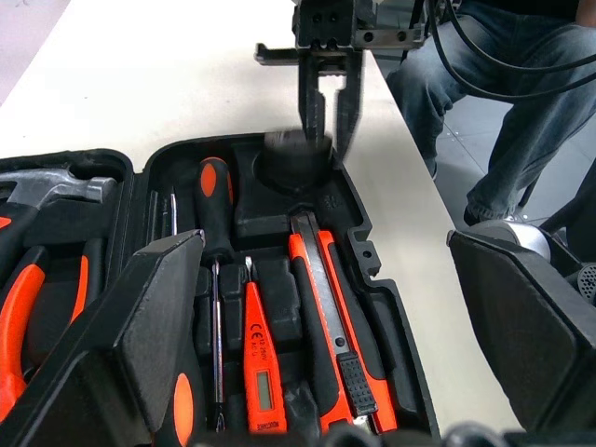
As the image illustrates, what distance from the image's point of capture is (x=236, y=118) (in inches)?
14.15

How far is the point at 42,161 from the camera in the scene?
0.264 metres

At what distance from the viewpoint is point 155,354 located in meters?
0.069

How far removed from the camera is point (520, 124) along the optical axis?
0.878 m

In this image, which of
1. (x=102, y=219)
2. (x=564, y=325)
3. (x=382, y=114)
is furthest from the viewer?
(x=382, y=114)

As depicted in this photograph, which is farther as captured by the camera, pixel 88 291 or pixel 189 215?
pixel 189 215

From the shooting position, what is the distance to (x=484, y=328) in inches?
3.35

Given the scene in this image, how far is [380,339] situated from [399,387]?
2.7 centimetres

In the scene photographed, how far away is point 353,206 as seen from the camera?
0.827 ft

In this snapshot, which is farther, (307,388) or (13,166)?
(13,166)

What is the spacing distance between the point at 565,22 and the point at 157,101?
93.9cm

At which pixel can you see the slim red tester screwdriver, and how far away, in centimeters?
[261,358], 18.9 centimeters

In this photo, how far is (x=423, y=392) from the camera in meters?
0.170

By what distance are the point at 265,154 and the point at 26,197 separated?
16.5 centimetres

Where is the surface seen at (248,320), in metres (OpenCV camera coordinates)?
(-0.028, 0.054, 0.203)

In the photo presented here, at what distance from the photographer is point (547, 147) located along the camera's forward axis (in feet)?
2.894

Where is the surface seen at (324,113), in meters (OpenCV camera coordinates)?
(0.019, -0.081, 0.266)

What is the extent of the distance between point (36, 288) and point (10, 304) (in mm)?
18
